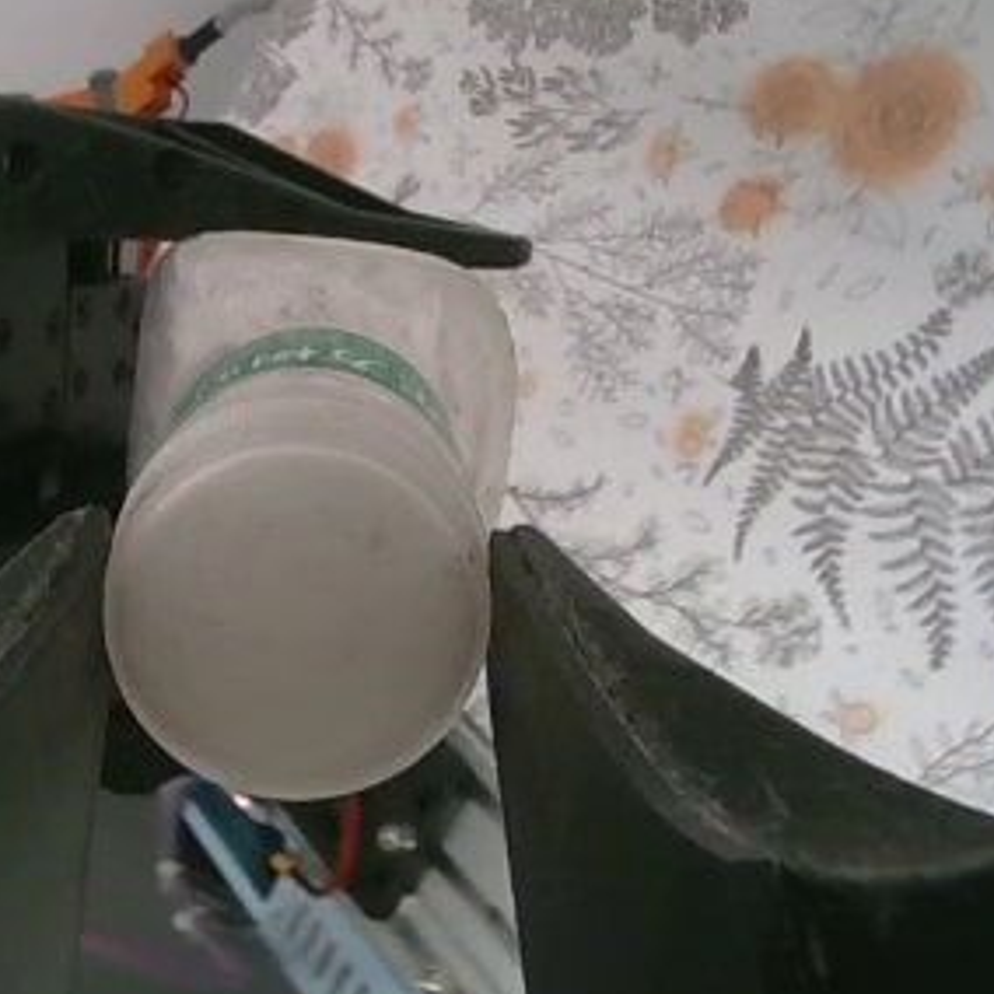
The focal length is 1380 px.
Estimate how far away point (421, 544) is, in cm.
13.5
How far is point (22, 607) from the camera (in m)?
0.11
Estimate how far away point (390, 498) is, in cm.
13.4
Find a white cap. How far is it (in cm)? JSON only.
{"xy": [295, 582], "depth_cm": 13.7}
